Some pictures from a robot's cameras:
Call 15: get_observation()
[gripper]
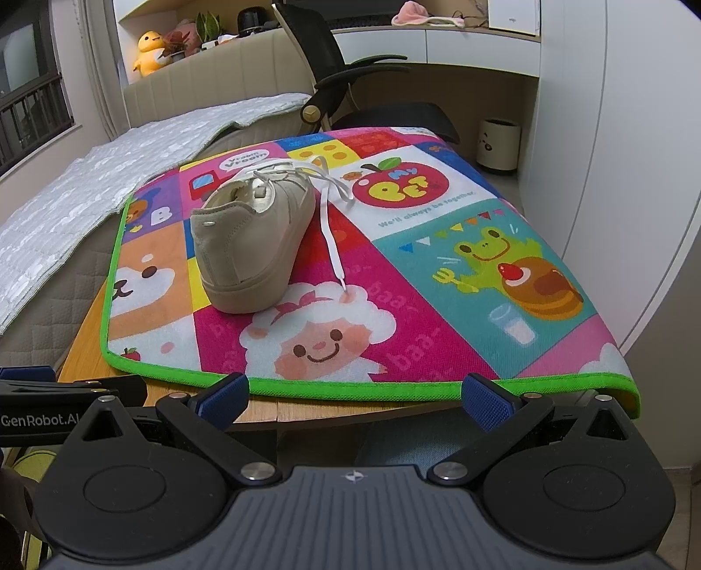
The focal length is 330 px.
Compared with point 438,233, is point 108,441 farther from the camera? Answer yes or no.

No

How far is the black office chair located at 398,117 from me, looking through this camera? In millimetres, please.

Measured from the camera, the black office chair located at 398,117 is 1061 millimetres away.

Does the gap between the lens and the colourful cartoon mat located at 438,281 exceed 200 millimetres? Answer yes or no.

Yes

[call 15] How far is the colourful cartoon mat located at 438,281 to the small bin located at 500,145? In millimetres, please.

The small bin located at 500,145 lies at a distance from the colourful cartoon mat located at 438,281 of about 1632 millimetres.

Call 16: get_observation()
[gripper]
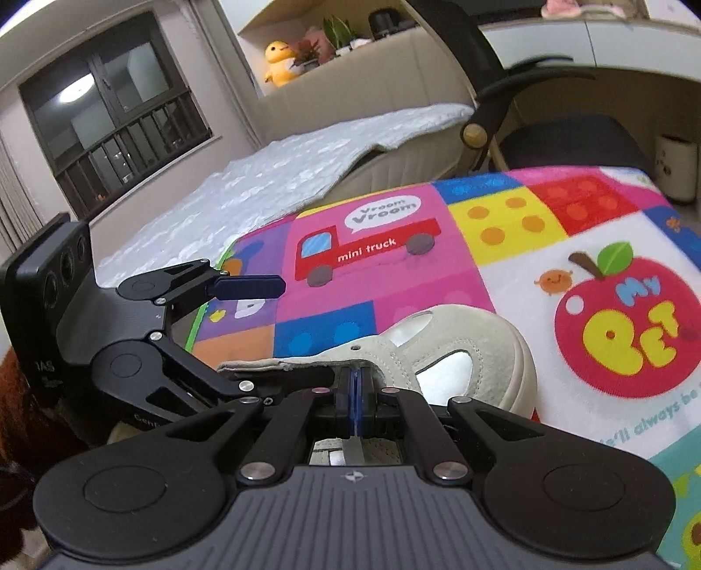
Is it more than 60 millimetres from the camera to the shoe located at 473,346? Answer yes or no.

Yes

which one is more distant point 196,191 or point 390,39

Of point 196,191 and point 390,39, the more remote from the camera is point 196,191.

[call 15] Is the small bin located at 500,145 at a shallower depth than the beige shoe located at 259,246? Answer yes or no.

No

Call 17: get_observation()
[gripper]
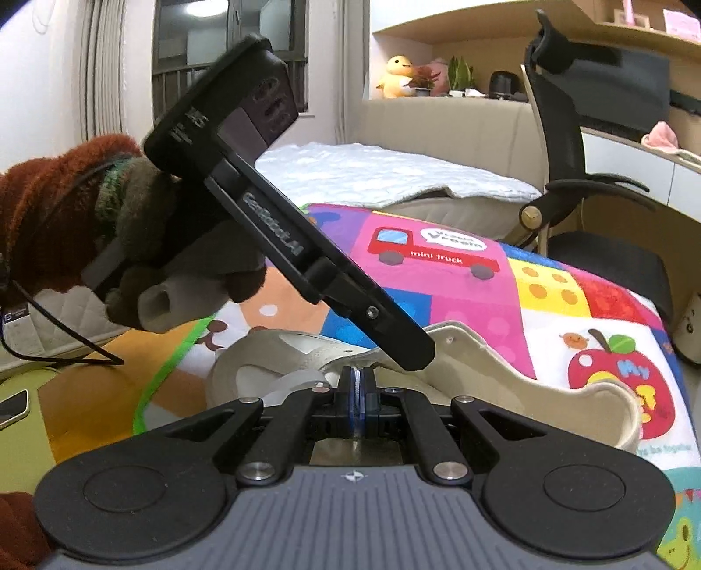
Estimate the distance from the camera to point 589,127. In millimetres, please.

From where the picture was taken, point 589,127 is about 1072 millimetres away.

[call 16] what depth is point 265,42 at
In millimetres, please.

The picture puts point 265,42 at a depth of 1732 millimetres.

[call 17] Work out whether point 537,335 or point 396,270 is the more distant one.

Of point 537,335 and point 396,270, the more remote from the camera is point 396,270.

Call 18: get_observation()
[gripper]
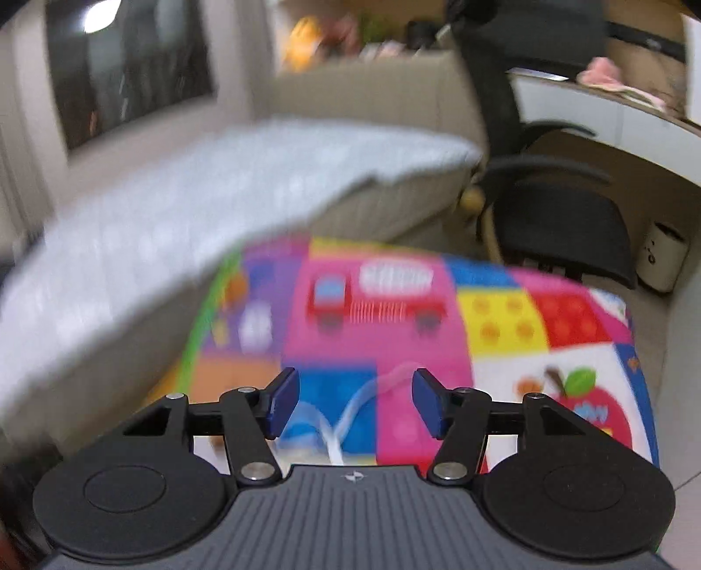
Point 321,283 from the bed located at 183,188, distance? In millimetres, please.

From point 321,283 to the bed located at 183,188 it is 856 millimetres.

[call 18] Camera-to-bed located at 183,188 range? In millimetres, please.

The bed located at 183,188 is at a depth of 956 millimetres.

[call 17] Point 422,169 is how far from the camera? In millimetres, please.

The distance from the camera to point 422,169 is 1145 millimetres.

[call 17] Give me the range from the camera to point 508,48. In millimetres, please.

Point 508,48 is at a depth of 1358 millimetres.

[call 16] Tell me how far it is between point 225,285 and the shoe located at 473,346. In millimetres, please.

The actual distance between point 225,285 and the shoe located at 473,346 is close to 176 millimetres.

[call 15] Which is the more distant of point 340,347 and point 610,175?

Between point 610,175 and point 340,347, the one that lies farther from the camera is point 610,175.

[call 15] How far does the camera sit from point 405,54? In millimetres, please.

Seen from the camera, point 405,54 lies at a depth of 1084 millimetres.

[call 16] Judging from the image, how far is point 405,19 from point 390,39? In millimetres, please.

distance from point 405,19 to point 390,39 is roughly 659 millimetres

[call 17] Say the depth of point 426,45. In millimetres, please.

Relative to the camera, point 426,45 sits at a depth of 1840 millimetres.

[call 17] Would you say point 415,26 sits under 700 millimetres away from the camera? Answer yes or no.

No

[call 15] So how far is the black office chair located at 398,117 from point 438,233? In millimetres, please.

The vector from the black office chair located at 398,117 to point 438,233 has a length of 938 millimetres.

